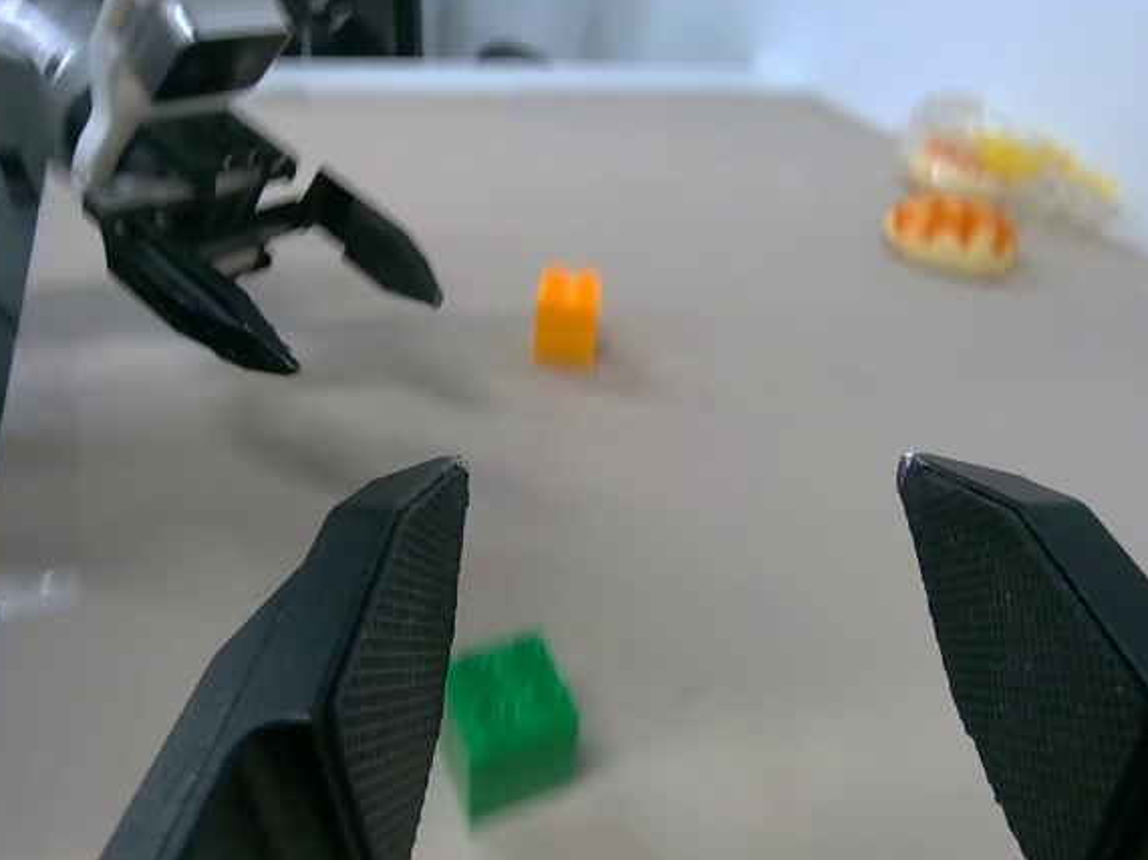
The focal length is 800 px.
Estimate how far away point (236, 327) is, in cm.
27.6
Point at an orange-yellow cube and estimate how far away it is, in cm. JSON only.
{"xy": [568, 313], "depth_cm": 38.6}
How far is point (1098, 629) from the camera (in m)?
0.064
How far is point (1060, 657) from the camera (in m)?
0.068
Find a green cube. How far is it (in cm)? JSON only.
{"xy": [512, 722], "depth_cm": 20.4}
